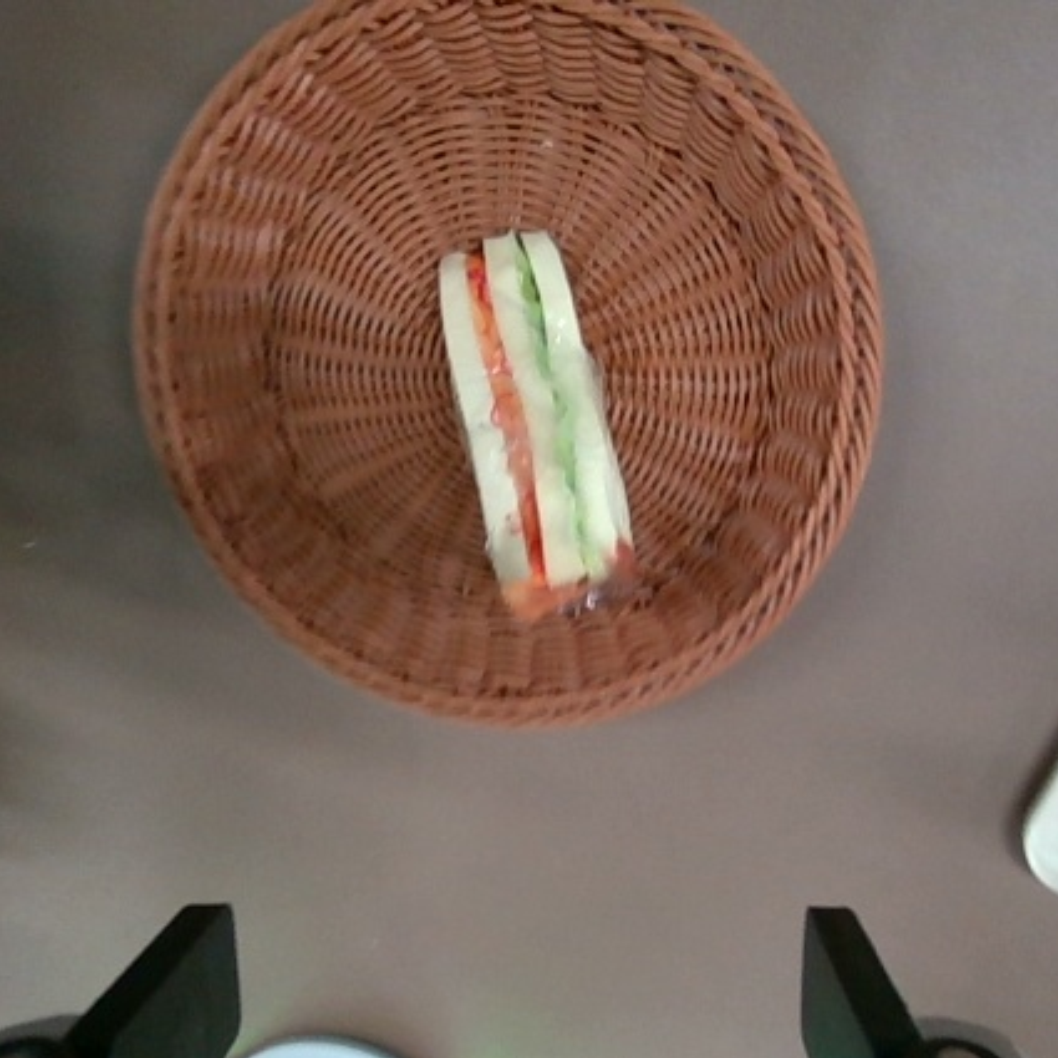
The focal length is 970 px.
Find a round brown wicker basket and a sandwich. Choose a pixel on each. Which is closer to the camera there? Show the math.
Round brown wicker basket: pixel (384, 135), depth ≈ 38.8 cm
Sandwich: pixel (529, 397), depth ≈ 34.6 cm
Comparison: 34.6 < 38.8
Closer to the camera: sandwich
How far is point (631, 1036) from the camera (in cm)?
56.2
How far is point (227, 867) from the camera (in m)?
0.539
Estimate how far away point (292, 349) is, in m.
0.420
